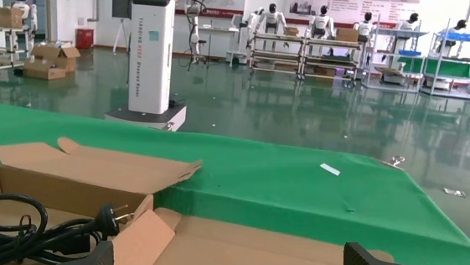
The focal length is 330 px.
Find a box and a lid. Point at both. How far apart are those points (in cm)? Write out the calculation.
Box: at (346, 35), depth: about 564.2 cm
Lid: at (113, 169), depth: about 57.3 cm
Gap across the image: about 299.3 cm
Depth gap = 564.2 - 57.3 = 506.9 cm
Distance = sqrt(gap across the image^2 + depth gap^2) = sqrt(299.3^2 + 506.9^2) = 588.7 cm
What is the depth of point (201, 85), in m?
4.843
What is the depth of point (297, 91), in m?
4.910
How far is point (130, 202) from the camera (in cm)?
44.2
